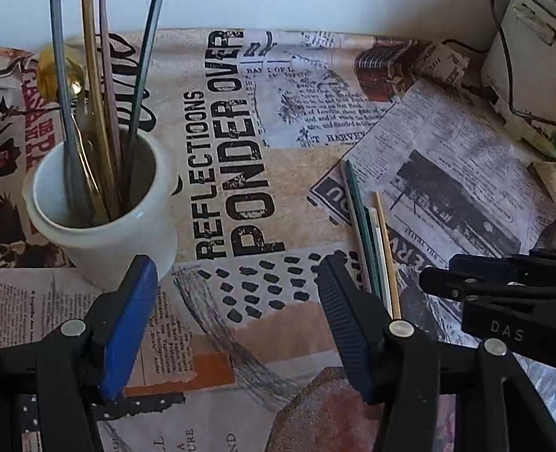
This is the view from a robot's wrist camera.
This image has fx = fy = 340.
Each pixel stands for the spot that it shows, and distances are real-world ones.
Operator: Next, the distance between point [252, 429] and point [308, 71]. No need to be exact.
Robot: Around 40 centimetres.
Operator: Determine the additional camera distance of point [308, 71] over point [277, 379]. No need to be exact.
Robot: 19 centimetres behind.
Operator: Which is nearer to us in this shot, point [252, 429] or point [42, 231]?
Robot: Point [42, 231] is in front.
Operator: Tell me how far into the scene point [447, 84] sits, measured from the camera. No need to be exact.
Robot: Approximately 45 centimetres.
